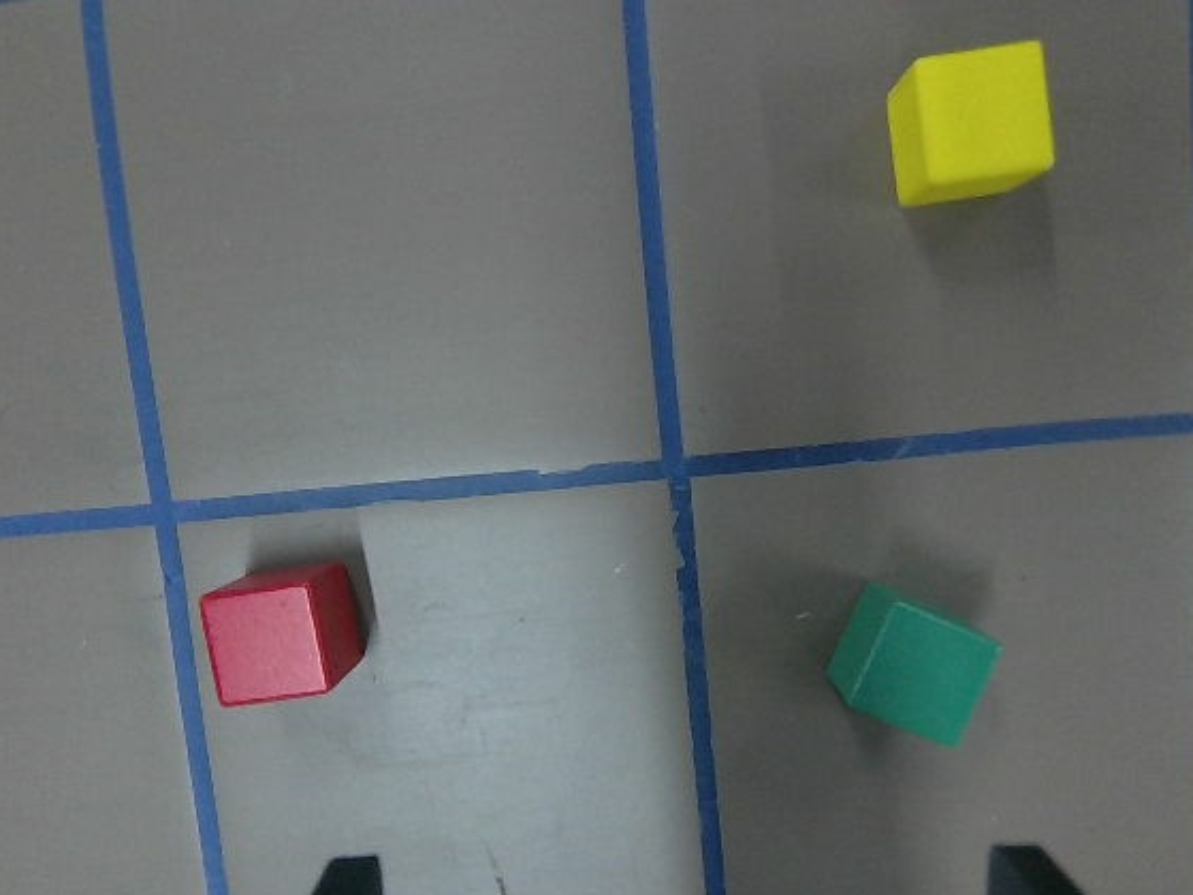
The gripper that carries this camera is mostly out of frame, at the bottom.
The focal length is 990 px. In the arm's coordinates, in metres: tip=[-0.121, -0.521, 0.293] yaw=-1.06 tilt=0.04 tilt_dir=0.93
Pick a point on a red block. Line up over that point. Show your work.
Red block: pixel (284, 635)
Where the gripper would land: (644, 591)
Offset right in the image ≈ -0.153 m
Offset up in the image ≈ -0.008 m
Image right, in the arm's axes = (cos(yaw), sin(yaw)) = (cos(-1.06), sin(-1.06)) = (0.489, -0.872)
Image up, in the arm's axes = (-sin(yaw), cos(yaw)) = (0.872, 0.489)
Move = offset right × image right + offset up × image up = -0.153 × (0.489, -0.872) + (-0.008) × (0.872, 0.489) = (-0.082, 0.130) m
New position = tip + move = (-0.121, -0.521) + (-0.082, 0.130) = (-0.203, -0.391) m
Distance to move = √((-0.082)² + 0.130²) = 0.154 m
Lined up before moving (within 0.02 m)? 0.154 ≥ 0.02, so no
